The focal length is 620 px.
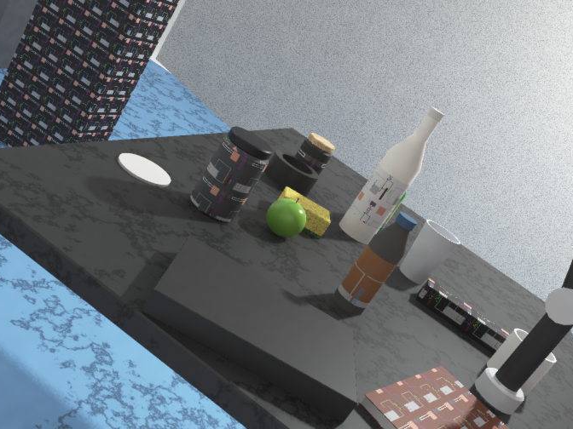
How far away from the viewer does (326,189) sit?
58.15 inches

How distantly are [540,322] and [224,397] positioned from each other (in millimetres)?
513

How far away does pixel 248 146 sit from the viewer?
89.8 centimetres

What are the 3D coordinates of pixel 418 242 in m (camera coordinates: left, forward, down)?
(-0.261, 1.217, 0.055)

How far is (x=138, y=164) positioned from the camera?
957mm

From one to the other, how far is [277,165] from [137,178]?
42.1 cm

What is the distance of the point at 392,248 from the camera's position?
34.88 inches

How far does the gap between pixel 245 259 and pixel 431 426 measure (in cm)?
33.5

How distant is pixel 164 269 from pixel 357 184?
1053 mm

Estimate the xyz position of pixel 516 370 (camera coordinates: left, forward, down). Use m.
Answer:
(-0.337, 0.899, 0.230)

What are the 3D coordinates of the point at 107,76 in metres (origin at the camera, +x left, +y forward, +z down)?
(0.776, 2.700, -0.600)

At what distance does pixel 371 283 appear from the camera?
904mm

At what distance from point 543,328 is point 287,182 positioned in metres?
0.590

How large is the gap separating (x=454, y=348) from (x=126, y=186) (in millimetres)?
594

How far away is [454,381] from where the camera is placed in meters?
0.878

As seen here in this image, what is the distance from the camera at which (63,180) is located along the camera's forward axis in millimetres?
787

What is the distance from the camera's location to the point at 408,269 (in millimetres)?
1227

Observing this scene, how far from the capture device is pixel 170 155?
1083 mm
